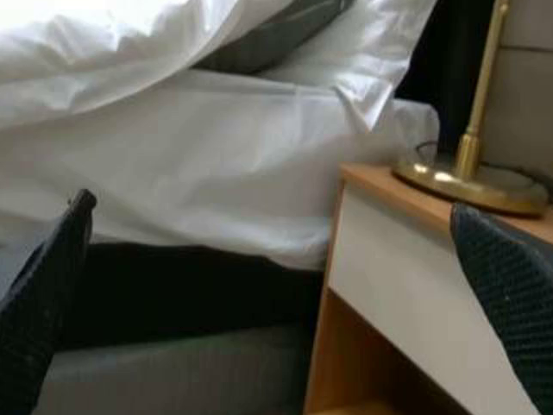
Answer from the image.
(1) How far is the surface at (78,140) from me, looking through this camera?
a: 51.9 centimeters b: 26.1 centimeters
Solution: a
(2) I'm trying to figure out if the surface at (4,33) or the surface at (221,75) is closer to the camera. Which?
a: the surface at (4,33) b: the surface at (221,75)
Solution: a
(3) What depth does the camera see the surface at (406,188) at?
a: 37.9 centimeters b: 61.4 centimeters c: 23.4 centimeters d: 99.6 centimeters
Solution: b
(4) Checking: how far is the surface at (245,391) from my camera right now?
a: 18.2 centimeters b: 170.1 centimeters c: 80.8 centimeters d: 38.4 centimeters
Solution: c
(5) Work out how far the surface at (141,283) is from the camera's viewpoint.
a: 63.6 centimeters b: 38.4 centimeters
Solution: a
